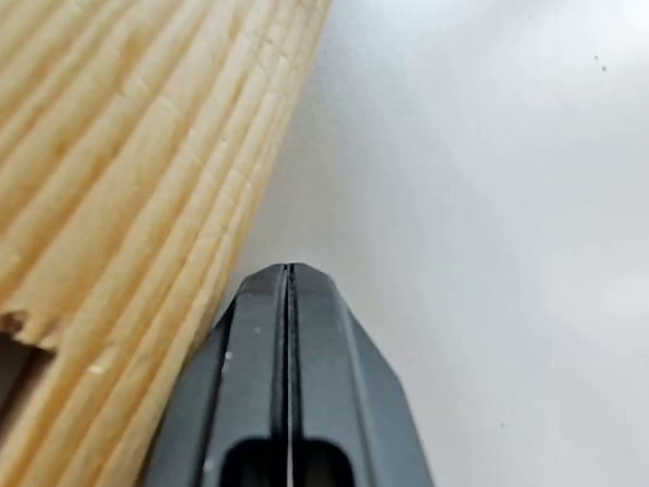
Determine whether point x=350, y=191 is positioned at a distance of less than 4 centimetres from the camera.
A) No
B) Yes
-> A) No
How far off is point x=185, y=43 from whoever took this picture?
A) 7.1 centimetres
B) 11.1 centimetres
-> A) 7.1 centimetres
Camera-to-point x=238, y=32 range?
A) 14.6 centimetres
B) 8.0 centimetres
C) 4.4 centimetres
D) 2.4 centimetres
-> B) 8.0 centimetres
